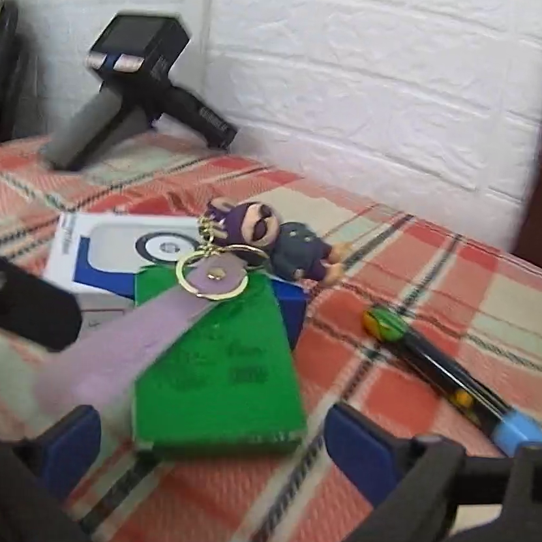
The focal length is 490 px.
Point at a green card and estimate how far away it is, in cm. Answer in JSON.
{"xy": [222, 391], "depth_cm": 16.9}
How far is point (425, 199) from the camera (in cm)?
43.4
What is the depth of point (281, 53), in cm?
45.9
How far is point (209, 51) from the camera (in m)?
0.506
